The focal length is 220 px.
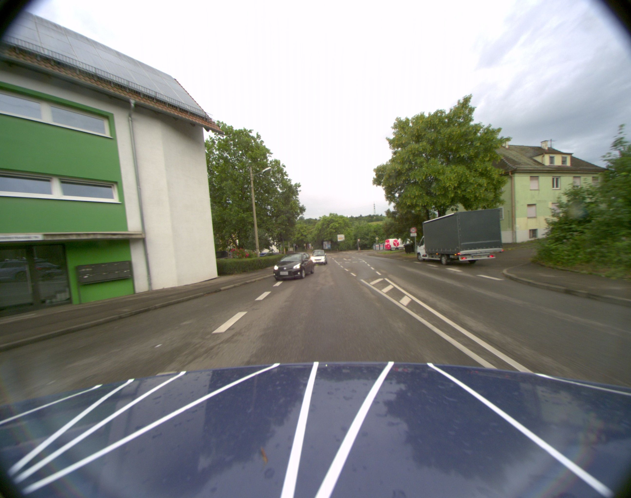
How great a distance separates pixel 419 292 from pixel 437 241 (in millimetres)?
9254

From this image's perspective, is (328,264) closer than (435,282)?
No

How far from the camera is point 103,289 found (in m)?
9.04

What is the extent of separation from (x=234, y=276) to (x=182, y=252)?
4550mm

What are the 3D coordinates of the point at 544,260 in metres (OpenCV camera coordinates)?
(11.42, 0.43, 11.10)

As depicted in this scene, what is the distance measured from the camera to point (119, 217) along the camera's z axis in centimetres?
947

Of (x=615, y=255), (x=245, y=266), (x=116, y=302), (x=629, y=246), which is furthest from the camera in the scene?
(x=245, y=266)

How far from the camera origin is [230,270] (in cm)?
1557

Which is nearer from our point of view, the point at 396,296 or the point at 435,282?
the point at 396,296

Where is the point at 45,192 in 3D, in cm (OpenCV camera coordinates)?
(-1177, -257, 962)

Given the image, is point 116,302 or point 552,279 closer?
point 552,279

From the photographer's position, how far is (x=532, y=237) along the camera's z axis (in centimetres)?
2333

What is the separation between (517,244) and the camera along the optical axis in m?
21.8

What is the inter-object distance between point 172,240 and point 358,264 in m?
15.1

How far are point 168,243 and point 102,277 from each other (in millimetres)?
2785

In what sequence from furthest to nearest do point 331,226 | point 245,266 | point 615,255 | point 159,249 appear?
point 331,226, point 245,266, point 159,249, point 615,255

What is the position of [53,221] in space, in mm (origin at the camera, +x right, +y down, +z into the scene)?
(-9568, -1086, 8043)

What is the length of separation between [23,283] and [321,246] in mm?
71933

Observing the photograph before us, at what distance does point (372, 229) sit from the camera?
2719 inches

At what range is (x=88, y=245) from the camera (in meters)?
8.72

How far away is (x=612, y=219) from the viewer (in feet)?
22.8

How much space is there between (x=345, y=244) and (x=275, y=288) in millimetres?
51988

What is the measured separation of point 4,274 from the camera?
28.8ft
